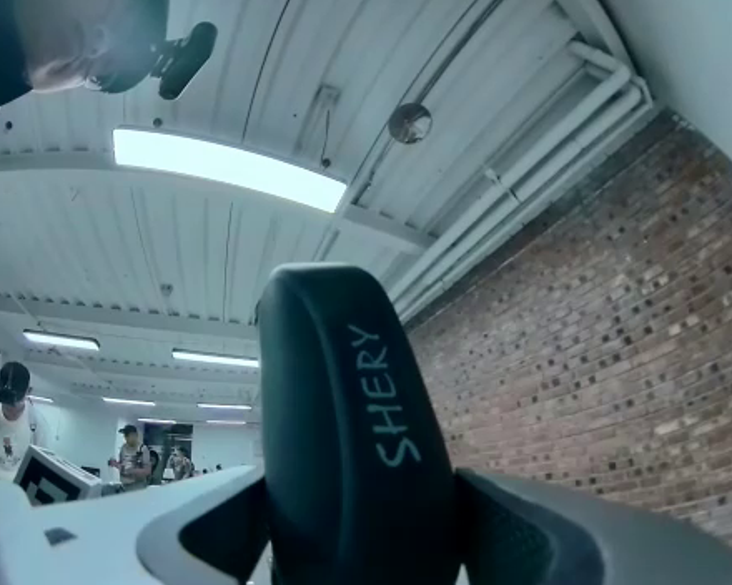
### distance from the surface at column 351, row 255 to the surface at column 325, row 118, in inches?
Estimated: 44.5 inches.

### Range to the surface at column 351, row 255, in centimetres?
About 222.9 centimetres.

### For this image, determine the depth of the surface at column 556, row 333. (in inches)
49.4 inches.

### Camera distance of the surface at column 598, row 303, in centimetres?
It's about 108.4 centimetres away.

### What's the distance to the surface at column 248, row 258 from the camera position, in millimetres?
That's 2070 millimetres.

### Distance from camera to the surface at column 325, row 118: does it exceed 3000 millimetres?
no

